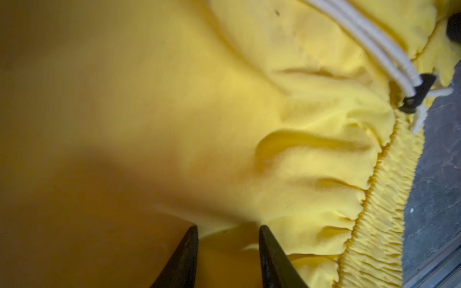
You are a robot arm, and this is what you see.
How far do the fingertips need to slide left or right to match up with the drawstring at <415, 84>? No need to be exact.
5 inches to the right

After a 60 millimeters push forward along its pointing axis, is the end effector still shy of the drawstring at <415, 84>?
no

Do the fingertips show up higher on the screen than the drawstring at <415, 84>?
no

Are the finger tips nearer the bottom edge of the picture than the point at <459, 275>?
no

